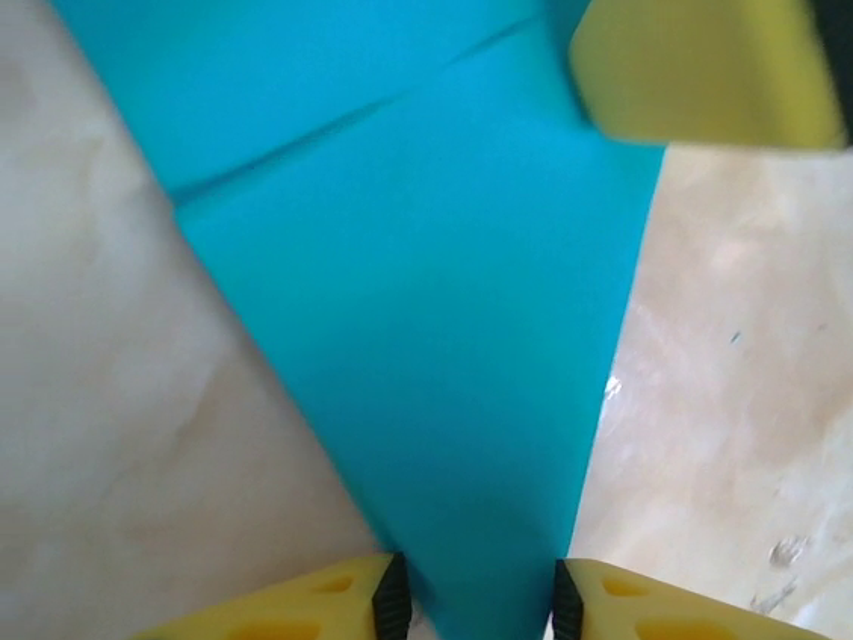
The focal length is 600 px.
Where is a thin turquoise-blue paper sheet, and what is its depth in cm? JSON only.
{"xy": [404, 205], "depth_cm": 8.6}
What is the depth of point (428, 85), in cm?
8.4
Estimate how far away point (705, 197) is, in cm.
10.3
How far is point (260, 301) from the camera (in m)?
0.08
